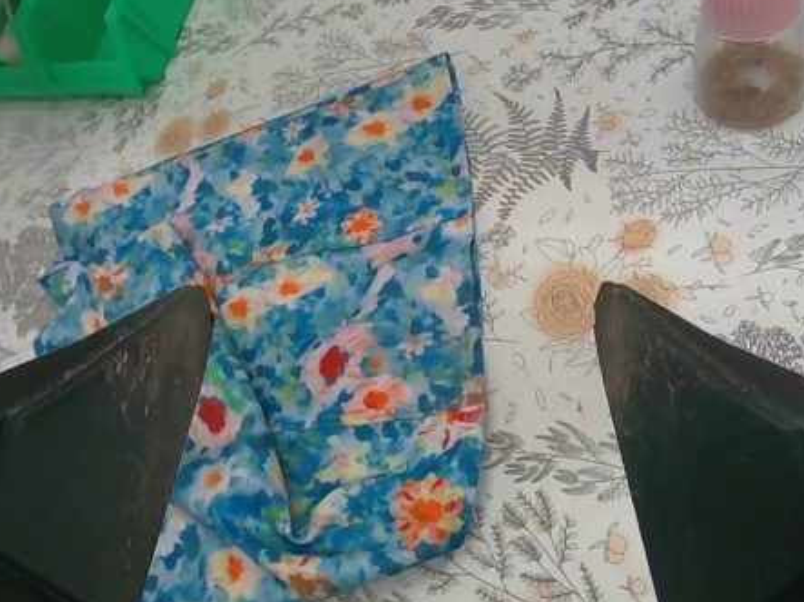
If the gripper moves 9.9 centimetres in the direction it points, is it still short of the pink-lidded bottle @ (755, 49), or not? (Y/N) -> Y
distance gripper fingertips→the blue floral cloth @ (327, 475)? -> 30.2 centimetres
